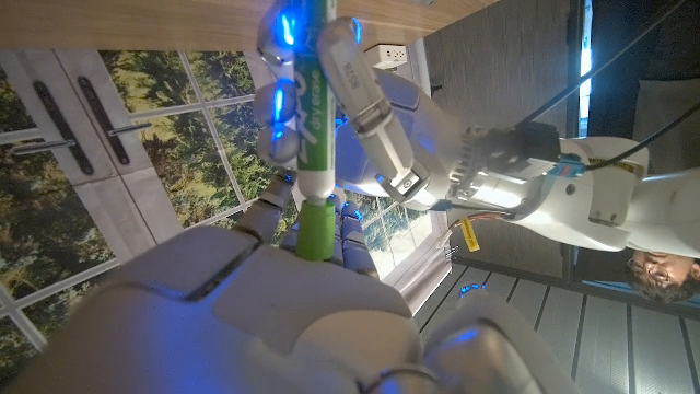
Is point column 96, row 80 nearer to the point the photo was taken from than point column 244, row 148? Yes or no?

yes

does point column 556, row 313 exceed 70 centimeters in distance from the camera
Yes or no?

yes

Is point column 601, row 336 nearer than 100 centimeters to the camera or not? Yes or no?

no

how far away is point column 606, row 357 from the camera in this shot
[centimeters] Number only.

143.0

camera to point column 206, row 39 distance pls
[centimeters] Number only.

33.3

